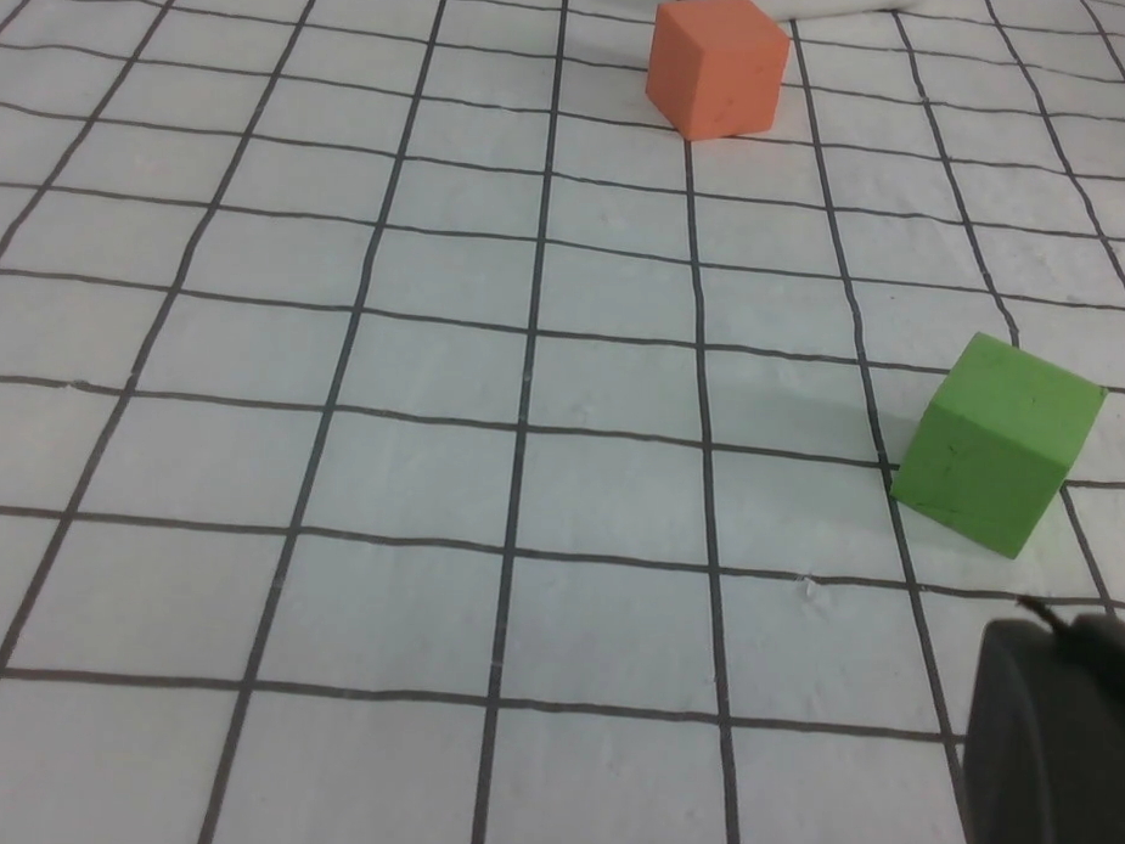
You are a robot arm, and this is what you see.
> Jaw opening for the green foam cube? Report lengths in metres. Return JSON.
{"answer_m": 0.034}
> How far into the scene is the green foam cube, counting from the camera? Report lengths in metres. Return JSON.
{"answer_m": 0.256}
